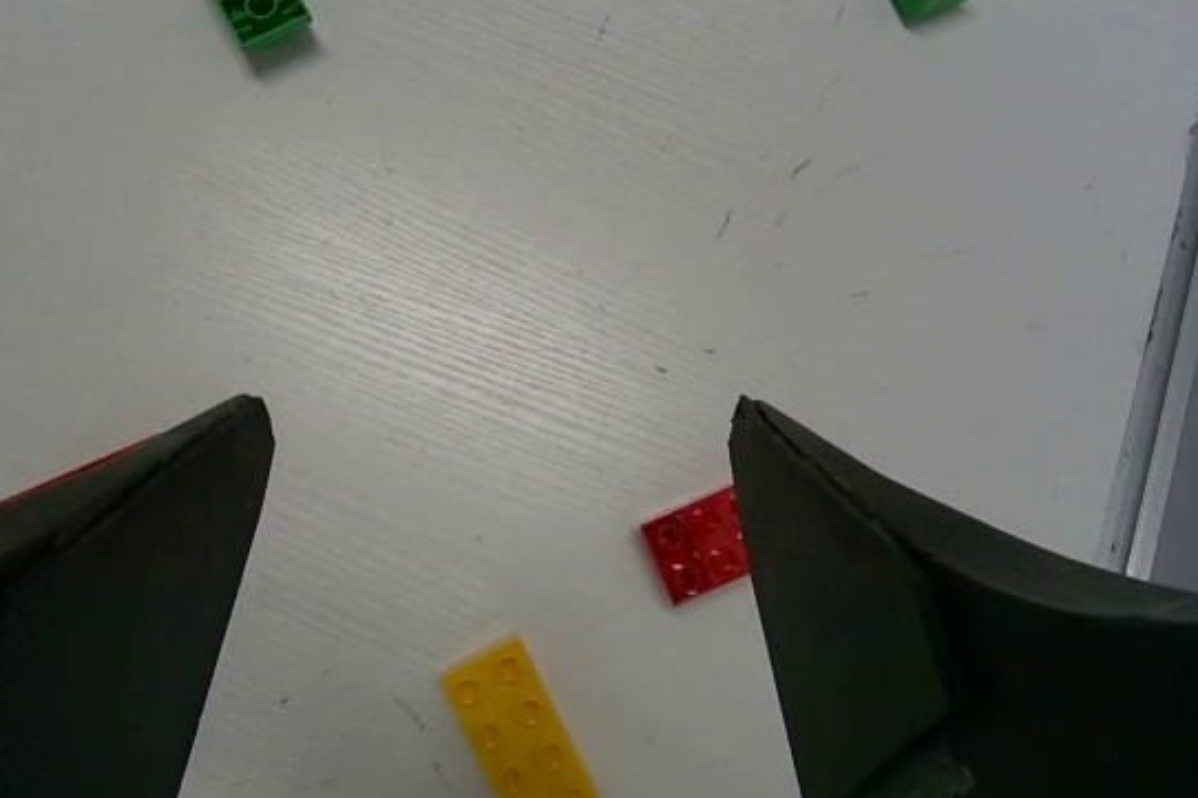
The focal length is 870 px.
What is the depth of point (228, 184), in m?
0.360
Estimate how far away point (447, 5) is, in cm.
38.5
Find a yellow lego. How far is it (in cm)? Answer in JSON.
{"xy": [513, 726], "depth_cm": 30.3}
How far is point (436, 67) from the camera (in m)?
0.378
